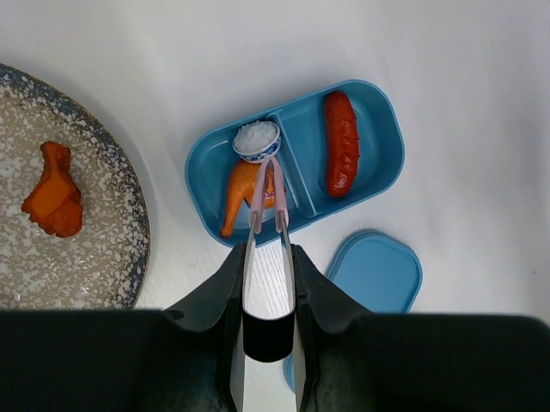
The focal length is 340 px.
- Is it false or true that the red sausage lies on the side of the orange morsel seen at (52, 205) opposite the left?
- True
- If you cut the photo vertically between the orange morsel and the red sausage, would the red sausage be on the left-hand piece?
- No
